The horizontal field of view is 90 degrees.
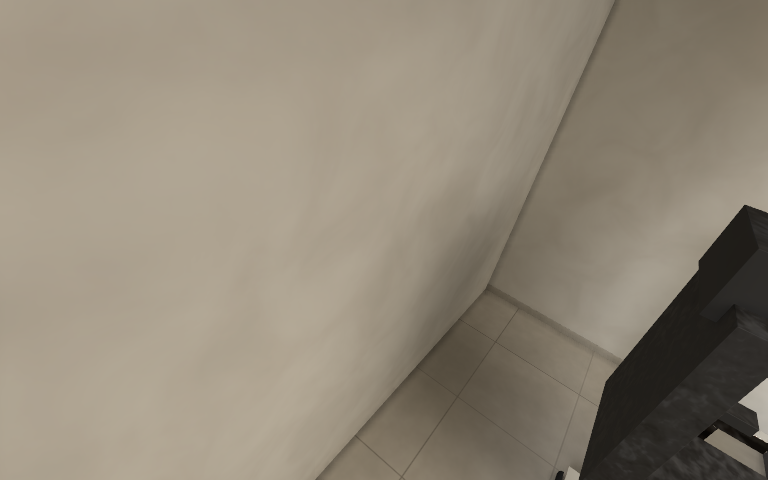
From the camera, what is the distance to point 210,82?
1.627 ft

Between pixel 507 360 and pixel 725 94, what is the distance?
191.1 cm

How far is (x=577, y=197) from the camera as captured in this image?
253.7cm

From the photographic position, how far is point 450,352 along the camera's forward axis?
2573 millimetres

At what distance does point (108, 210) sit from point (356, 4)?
1.586 ft

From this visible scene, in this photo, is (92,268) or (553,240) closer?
(92,268)

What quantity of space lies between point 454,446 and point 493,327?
102.4cm

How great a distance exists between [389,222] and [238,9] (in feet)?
2.335

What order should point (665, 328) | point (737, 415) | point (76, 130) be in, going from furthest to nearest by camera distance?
point (737, 415), point (665, 328), point (76, 130)

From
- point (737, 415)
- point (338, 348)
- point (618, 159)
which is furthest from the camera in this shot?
point (618, 159)

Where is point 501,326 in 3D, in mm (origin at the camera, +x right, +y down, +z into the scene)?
(880, 648, 2877)

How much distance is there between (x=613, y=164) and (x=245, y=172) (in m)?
2.402

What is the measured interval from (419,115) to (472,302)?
228.0 centimetres

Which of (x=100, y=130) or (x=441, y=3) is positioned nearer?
(x=100, y=130)

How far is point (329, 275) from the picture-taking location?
3.230 ft

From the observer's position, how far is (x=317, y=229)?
845mm

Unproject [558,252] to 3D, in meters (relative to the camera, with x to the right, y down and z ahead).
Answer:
(1.246, 0.089, 2.744)

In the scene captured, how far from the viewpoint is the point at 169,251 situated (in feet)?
1.858

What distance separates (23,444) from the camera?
525 mm

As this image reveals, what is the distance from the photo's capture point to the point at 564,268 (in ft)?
9.053

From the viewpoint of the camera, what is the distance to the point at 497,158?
5.574ft

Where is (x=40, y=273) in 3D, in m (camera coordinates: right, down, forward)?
(-0.395, 0.038, 0.442)

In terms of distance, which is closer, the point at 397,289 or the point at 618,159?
the point at 397,289
